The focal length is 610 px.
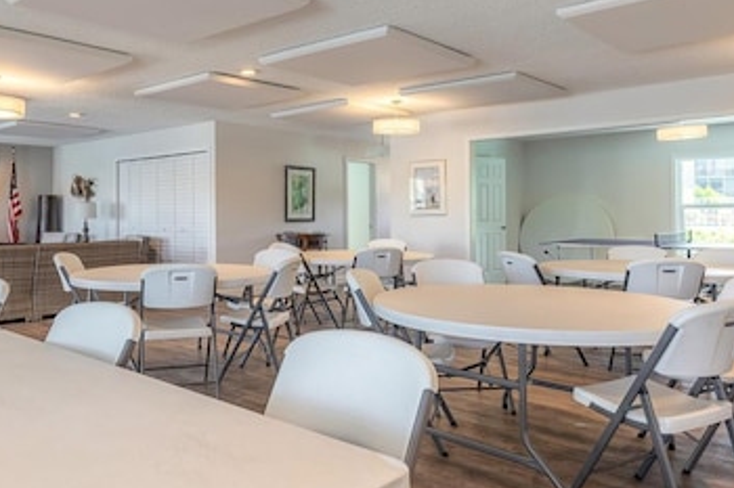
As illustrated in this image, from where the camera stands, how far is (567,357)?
528 cm

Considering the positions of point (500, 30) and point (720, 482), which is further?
point (500, 30)

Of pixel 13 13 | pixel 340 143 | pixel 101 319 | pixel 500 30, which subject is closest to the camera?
pixel 101 319

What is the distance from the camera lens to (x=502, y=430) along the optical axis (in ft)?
11.2

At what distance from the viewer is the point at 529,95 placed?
6.07 metres

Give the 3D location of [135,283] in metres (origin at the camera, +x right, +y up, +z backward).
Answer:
(-1.42, -0.24, -3.59)

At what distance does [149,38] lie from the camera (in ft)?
12.2

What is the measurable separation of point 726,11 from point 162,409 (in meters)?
3.63

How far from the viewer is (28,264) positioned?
6.02 meters

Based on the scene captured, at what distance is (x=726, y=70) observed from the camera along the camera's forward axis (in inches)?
216

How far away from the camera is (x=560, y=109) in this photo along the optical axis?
6.60 meters

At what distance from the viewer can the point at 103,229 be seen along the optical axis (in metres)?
9.39

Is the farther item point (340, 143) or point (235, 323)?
point (340, 143)

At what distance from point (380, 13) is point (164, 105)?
3525 mm

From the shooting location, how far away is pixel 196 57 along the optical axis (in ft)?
14.1

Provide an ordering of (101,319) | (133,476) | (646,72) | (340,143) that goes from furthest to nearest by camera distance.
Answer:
(340,143), (646,72), (101,319), (133,476)

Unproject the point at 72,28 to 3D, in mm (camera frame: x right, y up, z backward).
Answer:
(-1812, 1328, -3473)

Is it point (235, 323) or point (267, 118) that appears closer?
point (235, 323)

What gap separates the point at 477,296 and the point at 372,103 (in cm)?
392

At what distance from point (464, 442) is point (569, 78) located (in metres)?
3.94

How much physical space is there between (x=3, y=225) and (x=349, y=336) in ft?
34.2

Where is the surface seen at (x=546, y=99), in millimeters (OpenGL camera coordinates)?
(1798, 1504, -6515)

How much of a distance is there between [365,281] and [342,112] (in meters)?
4.23
